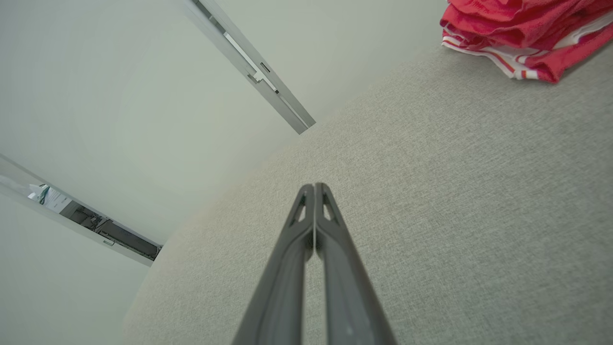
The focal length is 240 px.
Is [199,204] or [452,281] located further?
[199,204]

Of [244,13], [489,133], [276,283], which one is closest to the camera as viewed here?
[276,283]

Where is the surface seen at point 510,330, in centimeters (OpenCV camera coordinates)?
(11.5, 9.0, 12.6)

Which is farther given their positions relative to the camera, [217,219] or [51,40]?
[51,40]

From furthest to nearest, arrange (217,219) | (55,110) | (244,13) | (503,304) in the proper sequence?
(55,110) → (244,13) → (217,219) → (503,304)

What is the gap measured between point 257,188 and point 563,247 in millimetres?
392

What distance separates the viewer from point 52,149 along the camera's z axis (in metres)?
0.888

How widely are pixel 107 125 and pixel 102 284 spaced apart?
1.906ft

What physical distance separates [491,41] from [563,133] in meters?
0.121

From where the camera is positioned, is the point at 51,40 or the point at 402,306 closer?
the point at 402,306

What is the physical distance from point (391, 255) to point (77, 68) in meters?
1.023

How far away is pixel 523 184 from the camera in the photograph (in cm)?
16.1

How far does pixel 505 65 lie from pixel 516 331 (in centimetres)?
23.4

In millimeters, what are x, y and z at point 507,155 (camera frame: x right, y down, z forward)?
(156, -13, 179)

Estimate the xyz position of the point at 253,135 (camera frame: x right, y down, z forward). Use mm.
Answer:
(-188, -129, 853)

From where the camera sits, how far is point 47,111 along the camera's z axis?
79.3 cm

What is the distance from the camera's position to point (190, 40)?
0.669m

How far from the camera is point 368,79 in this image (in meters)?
0.724

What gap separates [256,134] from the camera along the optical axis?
85.1 cm

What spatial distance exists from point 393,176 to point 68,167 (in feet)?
4.210

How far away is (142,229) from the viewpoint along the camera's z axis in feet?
3.859

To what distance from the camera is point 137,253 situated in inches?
38.78

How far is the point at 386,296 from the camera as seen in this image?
178mm
